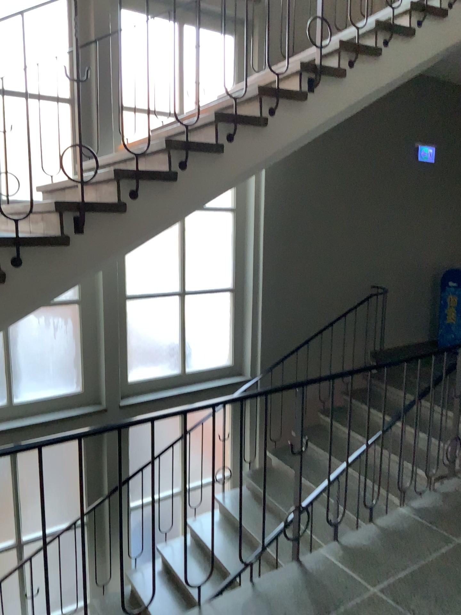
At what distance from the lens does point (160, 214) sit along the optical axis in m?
2.74

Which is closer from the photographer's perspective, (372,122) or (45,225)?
(45,225)

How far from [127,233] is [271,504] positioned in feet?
10.5

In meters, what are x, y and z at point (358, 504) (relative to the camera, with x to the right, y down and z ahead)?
(1.01, 1.60, 4.01)

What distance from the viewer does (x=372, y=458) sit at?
4129 millimetres

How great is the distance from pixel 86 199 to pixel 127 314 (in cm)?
213

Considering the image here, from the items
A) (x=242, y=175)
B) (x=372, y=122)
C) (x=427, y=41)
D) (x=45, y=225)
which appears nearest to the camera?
(x=45, y=225)

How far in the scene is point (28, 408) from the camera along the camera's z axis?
4336 millimetres

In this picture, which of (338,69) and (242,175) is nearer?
(242,175)

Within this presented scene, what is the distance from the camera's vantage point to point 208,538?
4684mm

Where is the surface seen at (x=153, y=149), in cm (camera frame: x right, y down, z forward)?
(-41, -82, 277)

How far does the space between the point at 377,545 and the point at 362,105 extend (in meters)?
2.69

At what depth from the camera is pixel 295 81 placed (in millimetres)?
3023

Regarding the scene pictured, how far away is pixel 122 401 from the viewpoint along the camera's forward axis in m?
4.86

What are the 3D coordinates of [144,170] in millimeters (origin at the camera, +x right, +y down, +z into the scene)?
(-468, -713, 2801)

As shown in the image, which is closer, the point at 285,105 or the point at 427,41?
the point at 285,105

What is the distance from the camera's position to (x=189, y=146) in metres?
2.81

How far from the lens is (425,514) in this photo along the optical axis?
300 centimetres

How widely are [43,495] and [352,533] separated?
2.68 meters

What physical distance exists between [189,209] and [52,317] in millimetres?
2165

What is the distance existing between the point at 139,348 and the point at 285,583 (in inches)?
115

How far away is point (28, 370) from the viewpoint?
14.3 ft

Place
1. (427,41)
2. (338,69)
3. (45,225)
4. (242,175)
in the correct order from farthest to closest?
(427,41) > (338,69) > (242,175) > (45,225)
